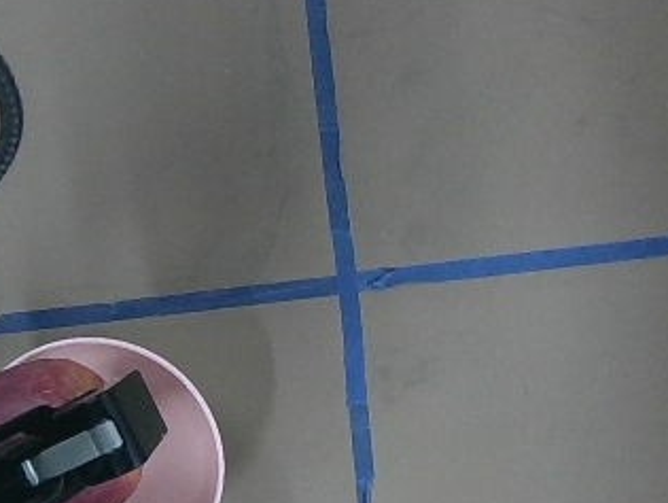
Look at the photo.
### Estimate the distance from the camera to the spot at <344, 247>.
approximately 49.7 centimetres

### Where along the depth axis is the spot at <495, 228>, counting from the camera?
approximately 50.3 centimetres

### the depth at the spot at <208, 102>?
approximately 48.9 centimetres

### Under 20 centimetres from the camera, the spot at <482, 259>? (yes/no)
no

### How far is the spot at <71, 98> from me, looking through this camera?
approximately 48.3 centimetres

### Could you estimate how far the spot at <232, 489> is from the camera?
approximately 49.8 centimetres

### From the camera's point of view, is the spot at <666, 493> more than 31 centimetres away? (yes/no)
yes

